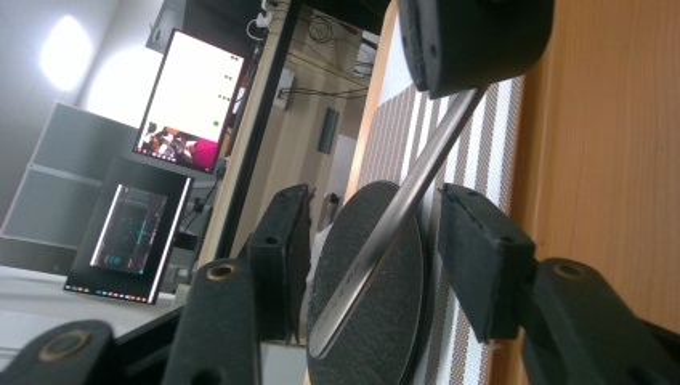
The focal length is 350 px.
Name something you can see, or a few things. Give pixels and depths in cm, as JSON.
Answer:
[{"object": "black plate", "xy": [377, 320], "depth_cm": 28.2}]

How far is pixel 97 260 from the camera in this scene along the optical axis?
4.846ft

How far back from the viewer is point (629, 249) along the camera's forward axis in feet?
0.46

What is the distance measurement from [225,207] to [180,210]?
462 millimetres

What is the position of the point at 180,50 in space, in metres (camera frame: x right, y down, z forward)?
(-0.738, -0.654, 1.603)

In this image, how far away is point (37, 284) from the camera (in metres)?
1.47

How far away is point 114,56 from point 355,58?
118.04 inches

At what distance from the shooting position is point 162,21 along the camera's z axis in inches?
138.94

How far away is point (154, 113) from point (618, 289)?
68.83 inches

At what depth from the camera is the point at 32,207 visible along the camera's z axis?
161.5 cm

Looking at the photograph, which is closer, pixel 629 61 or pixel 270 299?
pixel 270 299

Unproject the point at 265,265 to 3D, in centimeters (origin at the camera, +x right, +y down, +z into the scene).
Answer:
(-1.5, 1.5, 7.2)

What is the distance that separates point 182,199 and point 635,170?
67.30 inches

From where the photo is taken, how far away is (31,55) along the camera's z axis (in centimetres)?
300.1

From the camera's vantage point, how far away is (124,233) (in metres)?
1.52

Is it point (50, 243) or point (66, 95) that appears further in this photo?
point (66, 95)

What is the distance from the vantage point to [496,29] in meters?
0.07

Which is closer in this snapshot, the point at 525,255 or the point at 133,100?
the point at 525,255
